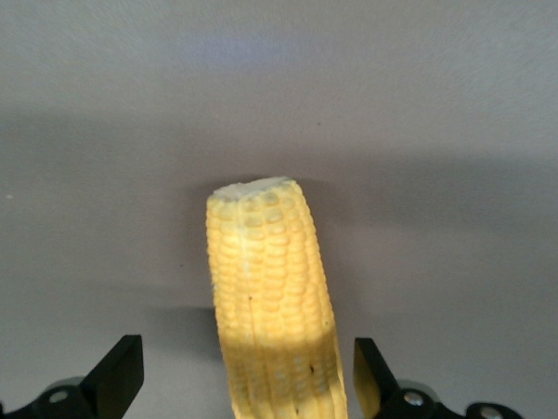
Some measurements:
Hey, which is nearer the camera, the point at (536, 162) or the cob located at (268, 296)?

the cob located at (268, 296)

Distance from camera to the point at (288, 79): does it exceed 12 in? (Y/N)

N

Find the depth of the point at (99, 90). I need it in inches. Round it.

6 in

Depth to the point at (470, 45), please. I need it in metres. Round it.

0.14 m

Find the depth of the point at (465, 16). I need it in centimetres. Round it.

13 cm

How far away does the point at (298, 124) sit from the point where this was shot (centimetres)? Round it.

15 cm

